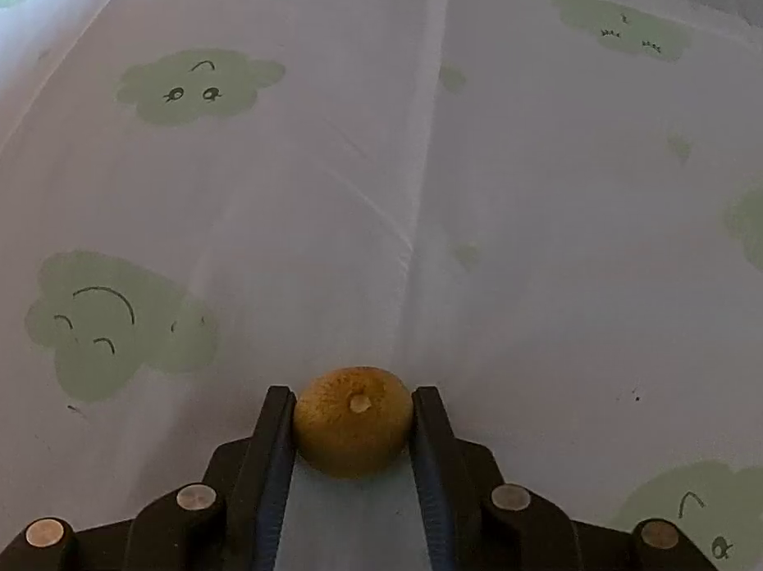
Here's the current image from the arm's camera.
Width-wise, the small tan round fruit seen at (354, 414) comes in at 26 millimeters.
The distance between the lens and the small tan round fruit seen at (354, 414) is 103 millimeters.
